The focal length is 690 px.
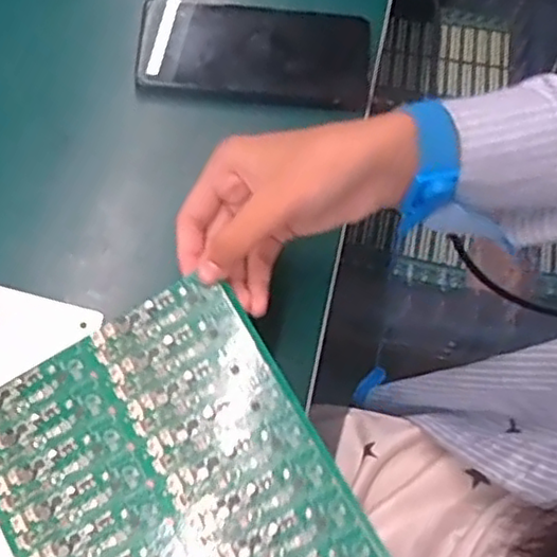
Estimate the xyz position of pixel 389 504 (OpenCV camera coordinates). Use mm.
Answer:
(81, 168, 511)

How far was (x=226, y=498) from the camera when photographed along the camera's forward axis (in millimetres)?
340

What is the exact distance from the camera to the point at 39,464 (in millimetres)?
346

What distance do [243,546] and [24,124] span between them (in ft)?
1.027

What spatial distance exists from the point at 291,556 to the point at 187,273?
157mm

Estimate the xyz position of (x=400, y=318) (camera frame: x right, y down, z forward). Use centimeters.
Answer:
(13.6, 4.9, 82.0)

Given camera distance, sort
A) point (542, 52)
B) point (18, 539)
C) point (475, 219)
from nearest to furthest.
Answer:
point (18, 539) < point (475, 219) < point (542, 52)

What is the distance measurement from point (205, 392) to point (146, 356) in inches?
1.48

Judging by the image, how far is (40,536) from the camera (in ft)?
1.098

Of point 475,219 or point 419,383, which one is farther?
point 419,383

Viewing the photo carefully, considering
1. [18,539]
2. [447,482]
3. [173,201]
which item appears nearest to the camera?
[18,539]

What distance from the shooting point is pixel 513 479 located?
0.415m

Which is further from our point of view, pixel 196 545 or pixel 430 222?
pixel 430 222

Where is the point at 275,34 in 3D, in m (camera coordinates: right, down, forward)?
(-0.005, -0.159, 0.490)

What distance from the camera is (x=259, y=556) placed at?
332 mm

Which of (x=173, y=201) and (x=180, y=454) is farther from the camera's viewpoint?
(x=173, y=201)

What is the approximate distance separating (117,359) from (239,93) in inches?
8.24

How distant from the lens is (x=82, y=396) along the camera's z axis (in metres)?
0.357

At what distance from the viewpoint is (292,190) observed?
1.145 feet

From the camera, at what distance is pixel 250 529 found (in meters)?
0.335

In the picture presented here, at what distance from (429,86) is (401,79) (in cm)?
4.3

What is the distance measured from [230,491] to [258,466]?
0.020m

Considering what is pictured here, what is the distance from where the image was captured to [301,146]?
0.364 meters
